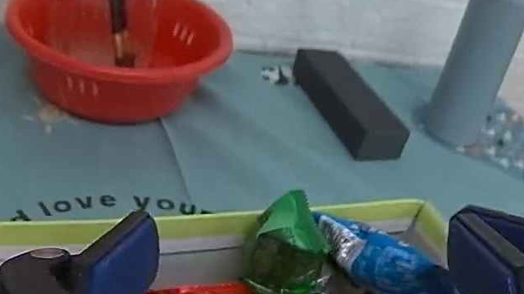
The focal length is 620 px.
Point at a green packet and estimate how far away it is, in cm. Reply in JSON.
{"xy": [288, 252], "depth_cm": 26.3}
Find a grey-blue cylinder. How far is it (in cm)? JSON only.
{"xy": [492, 48], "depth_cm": 55.8}
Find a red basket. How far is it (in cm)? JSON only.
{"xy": [132, 95], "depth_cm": 44.6}
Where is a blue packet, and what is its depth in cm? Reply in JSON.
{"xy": [384, 265], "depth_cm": 27.0}
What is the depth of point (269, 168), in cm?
47.9
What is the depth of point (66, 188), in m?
0.392
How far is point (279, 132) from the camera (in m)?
0.531
